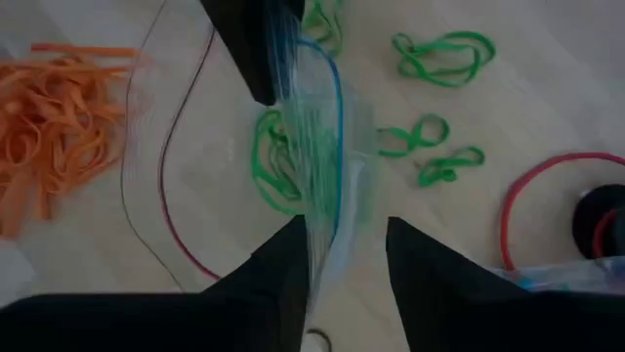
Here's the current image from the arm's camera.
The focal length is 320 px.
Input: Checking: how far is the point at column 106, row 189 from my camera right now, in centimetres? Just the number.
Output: 24.3
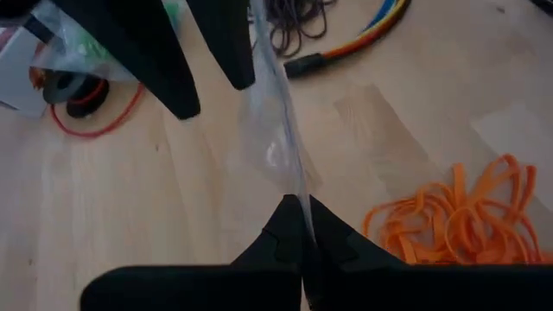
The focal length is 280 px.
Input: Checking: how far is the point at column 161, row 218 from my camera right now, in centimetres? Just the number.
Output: 26.9
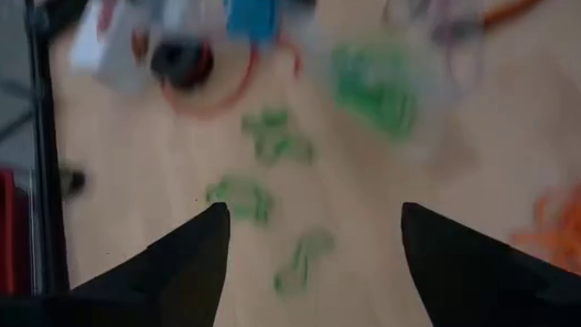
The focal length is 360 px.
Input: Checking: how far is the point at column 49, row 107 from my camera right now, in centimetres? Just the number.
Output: 52.3
